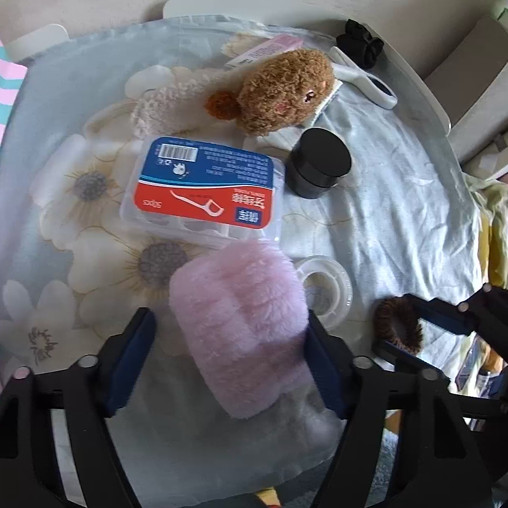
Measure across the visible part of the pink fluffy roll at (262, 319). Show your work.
Actual size: about 5.5 cm
Opposite edges: (189, 352), (306, 301)
Size in the image = sqrt((306 - 189)^2 + (352 - 301)^2) = 128 px
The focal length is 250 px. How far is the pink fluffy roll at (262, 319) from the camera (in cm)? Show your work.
Depth = focal length * actual size / size in the image = 250 * 5.5 / 128 = 10.7 cm
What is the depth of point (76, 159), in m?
0.137
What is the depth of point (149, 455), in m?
0.101
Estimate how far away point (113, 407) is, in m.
0.064
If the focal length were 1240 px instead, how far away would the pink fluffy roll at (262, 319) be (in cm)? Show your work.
Depth = focal length * actual size / size in the image = 1240 * 5.5 / 128 = 53.3 cm
